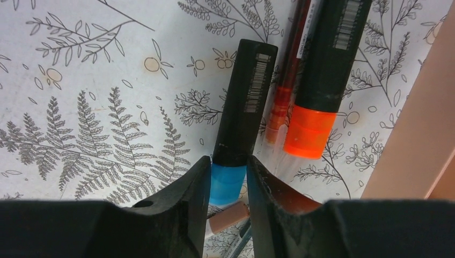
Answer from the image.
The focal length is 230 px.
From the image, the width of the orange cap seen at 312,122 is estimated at 2.5cm.
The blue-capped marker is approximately 2.3cm in width.
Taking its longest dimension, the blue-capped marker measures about 10.2cm.
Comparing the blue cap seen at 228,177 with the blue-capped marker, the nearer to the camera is the blue-capped marker.
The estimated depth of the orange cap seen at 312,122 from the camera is 13.9cm.
